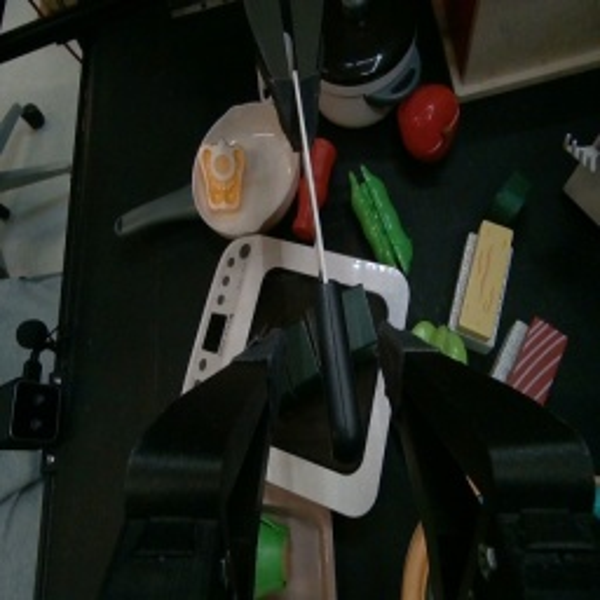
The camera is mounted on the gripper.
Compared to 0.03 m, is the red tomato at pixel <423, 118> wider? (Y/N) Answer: Y
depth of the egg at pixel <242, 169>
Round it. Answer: around 39 cm
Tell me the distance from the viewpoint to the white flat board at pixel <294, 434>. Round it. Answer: around 29 cm
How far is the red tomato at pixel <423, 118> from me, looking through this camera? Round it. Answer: around 34 cm
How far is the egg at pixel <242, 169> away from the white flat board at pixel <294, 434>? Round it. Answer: around 22 cm
